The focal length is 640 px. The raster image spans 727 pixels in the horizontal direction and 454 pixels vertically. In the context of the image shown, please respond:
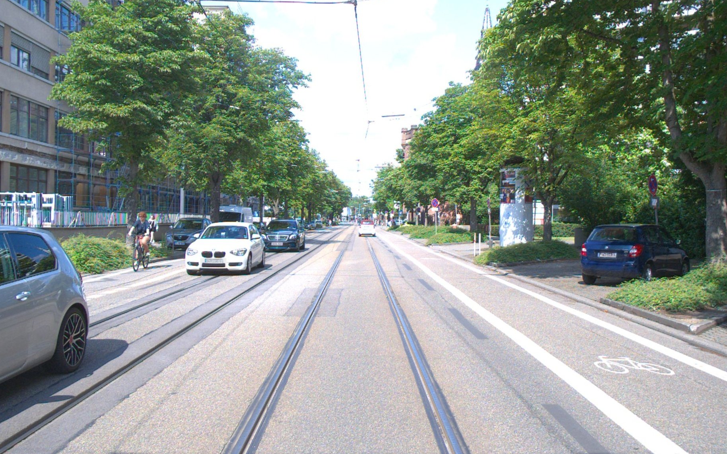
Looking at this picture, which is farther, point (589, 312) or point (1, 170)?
point (1, 170)

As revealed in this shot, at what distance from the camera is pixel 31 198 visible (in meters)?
39.2

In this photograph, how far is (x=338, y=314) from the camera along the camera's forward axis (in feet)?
34.6

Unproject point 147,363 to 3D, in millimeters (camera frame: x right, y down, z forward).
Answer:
(-2298, 1385, 6835)

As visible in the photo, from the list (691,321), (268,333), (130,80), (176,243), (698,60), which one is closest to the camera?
(268,333)

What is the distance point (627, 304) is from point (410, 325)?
14.9 feet

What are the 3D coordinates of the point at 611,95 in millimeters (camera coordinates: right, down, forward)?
(7048, -3546, 18160)

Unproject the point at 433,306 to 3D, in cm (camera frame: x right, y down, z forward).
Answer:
(127, 136, 1160)

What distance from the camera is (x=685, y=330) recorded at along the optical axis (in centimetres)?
931

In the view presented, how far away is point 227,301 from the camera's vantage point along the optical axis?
12.0m

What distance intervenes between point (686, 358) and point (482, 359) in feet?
8.22

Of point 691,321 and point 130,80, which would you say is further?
point 130,80

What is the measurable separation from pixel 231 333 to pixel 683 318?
7.06 meters

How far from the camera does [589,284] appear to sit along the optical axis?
1602 cm

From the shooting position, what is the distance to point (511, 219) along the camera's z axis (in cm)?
2993

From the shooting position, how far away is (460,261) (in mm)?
25529

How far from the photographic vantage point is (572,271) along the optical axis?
66.0ft

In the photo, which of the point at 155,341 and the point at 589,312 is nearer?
the point at 155,341

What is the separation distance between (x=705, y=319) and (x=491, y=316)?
3282mm

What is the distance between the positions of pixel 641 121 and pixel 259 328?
13.0 meters

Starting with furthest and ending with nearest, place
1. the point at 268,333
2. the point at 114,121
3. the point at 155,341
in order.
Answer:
the point at 114,121 → the point at 268,333 → the point at 155,341

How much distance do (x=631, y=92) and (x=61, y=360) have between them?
16614 mm

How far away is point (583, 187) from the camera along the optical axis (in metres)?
32.5
